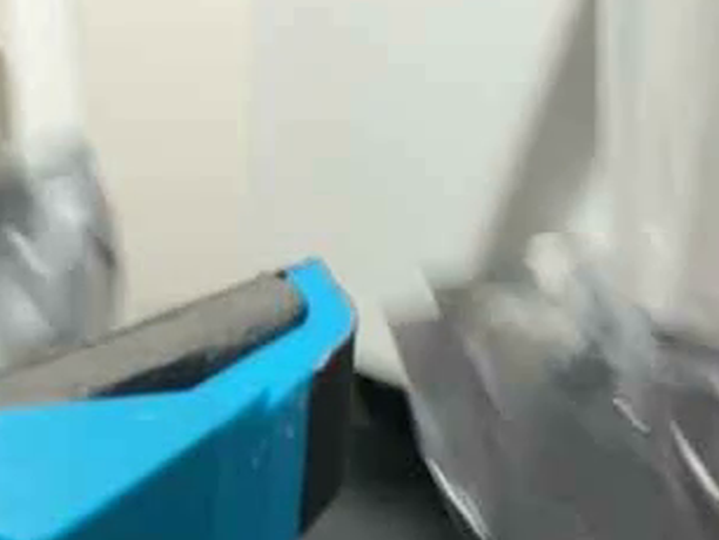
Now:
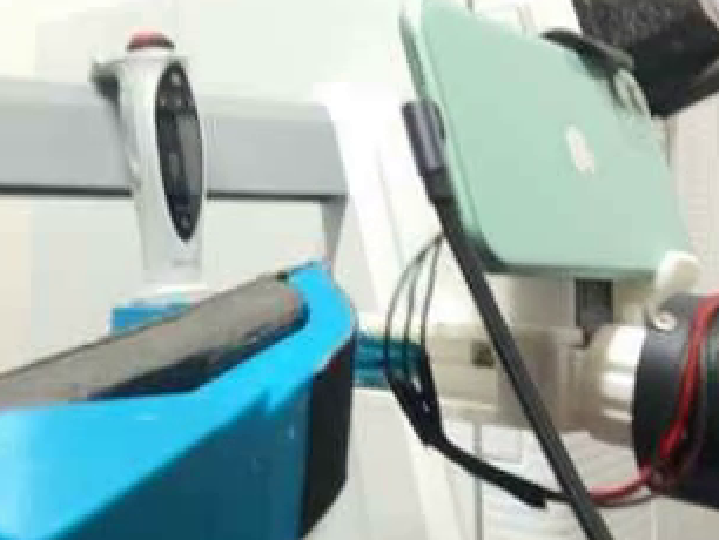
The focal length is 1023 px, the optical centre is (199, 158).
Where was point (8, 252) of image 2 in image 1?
out of view
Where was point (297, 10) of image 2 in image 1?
out of view
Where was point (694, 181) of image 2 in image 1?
out of view
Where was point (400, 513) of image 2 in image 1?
out of view
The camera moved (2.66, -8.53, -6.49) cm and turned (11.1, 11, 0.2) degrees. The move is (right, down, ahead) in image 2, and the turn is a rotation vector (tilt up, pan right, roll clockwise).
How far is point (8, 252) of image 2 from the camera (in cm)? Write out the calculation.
Same point in image 1: out of view, so can't triangulate
Depth ~ 99.6 cm
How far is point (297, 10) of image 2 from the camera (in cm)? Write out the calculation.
Same point in image 1: out of view, so can't triangulate
Depth ~ 61.8 cm
